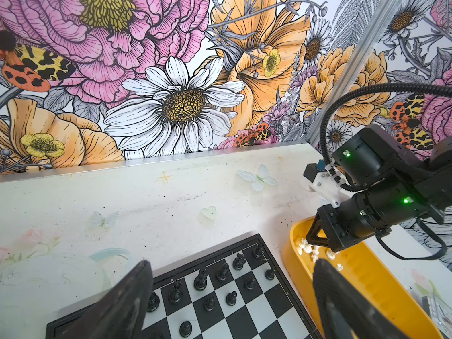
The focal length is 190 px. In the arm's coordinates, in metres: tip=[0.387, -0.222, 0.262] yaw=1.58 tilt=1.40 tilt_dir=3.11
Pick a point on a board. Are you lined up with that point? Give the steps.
Board: pixel (266, 315)
Spot straight below the gripper: below the image
Gap right in the image ≈ 0.111 m
Gap up in the image ≈ 0.058 m
Image right, in the arm's axes = (cos(yaw), sin(yaw)) = (cos(1.58), sin(1.58)) = (-0.009, 1.000)
Image up, in the arm's axes = (-sin(yaw), cos(yaw)) = (-1.000, -0.009)
Move = gap right * image right + gap up * image up = 0.111 * (-0.009, 1.000) + 0.058 * (-1.000, -0.009) = (-0.059, 0.110) m
Target = tip + move = (0.387, -0.222) + (-0.059, 0.110) = (0.328, -0.112) m
Length of the move = sqrt((-0.059)^2 + 0.110^2) = 0.125 m
Lined up (within 0.02 m)? 0.125 >= 0.02, so no
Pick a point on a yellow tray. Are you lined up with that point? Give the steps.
Yellow tray: pixel (365, 272)
Spot straight below the gripper: below the image
Gap right in the image ≈ 0.325 m
Gap up in the image ≈ 0.135 m
Image right, in the arm's axes = (cos(yaw), sin(yaw)) = (cos(1.58), sin(1.58)) = (-0.009, 1.000)
Image up, in the arm's axes = (-sin(yaw), cos(yaw)) = (-1.000, -0.009)
Move = gap right * image right + gap up * image up = 0.325 * (-0.009, 1.000) + 0.135 * (-1.000, -0.009) = (-0.138, 0.324) m
Target = tip + move = (0.387, -0.222) + (-0.138, 0.324) = (0.249, 0.102) m
Length of the move = sqrt((-0.138)^2 + 0.324^2) = 0.352 m
Lined up (within 0.02 m)? 0.352 >= 0.02, so no
